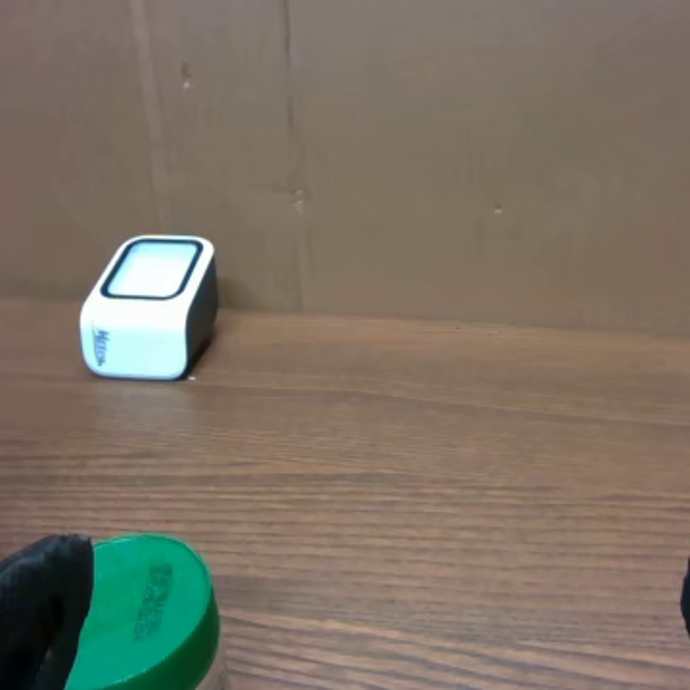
**Describe the move, relative to the hand, that would put the fingertips at the green lid. A rough figure will do.**
left 3 inches, down 3 inches and forward 2 inches

